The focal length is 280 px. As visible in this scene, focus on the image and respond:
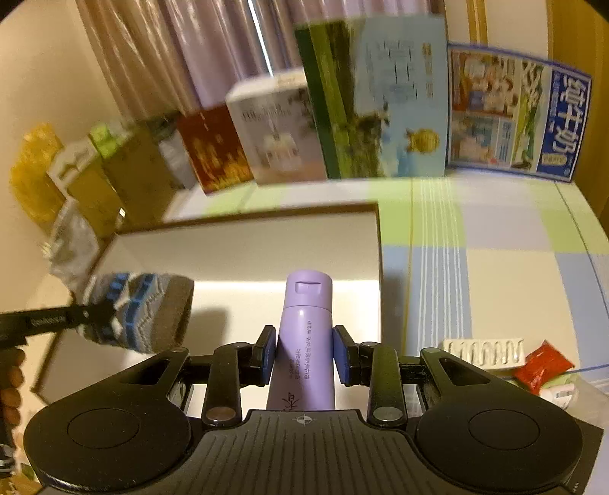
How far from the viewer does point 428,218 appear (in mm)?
364

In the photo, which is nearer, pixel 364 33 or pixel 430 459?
pixel 430 459

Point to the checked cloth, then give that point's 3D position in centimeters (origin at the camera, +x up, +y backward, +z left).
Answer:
(495, 247), at (1.9, -30.7, -25.0)

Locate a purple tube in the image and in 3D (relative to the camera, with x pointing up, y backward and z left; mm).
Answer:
(305, 335), at (-32, -123, -1)

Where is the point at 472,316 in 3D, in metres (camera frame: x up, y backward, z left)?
(-0.059, -0.263, -0.183)

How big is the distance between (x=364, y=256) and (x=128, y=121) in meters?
1.696

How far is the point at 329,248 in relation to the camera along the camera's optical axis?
0.282 metres

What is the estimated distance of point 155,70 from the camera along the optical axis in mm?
1026

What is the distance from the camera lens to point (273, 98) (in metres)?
0.361

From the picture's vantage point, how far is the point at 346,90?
33.5cm

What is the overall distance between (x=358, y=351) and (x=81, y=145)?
1.456 meters

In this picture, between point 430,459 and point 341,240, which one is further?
point 341,240

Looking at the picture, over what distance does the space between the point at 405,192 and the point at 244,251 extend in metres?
0.263

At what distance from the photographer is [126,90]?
3.780ft

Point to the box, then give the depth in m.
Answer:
(247, 239), 0.288 m

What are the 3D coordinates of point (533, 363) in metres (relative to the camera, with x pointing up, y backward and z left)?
(-0.094, -0.188, -0.215)

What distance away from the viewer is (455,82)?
1.037ft

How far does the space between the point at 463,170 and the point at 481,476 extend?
0.493m

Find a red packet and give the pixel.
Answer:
(544, 366)

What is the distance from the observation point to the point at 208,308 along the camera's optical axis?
34.1 cm

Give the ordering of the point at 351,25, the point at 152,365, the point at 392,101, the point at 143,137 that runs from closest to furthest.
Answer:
the point at 152,365 → the point at 351,25 → the point at 392,101 → the point at 143,137
